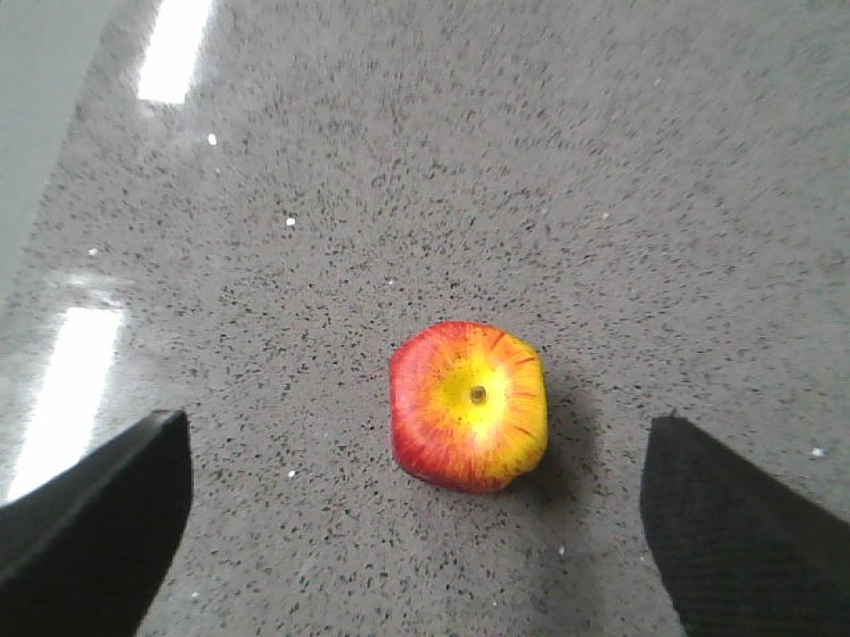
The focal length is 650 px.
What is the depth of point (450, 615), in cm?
27.3
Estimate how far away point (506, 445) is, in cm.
23.9
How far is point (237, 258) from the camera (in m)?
0.332
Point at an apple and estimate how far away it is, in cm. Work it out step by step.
Position in the image: (468, 392)
Edge pixels: (468, 323), (468, 491)
Size in pixels = 491 - 323 = 168 px
Real size ≈ 6.4 cm
Depth = focal length * real size / size in pixels = 650 * 6.4 / 168 = 24.8 cm
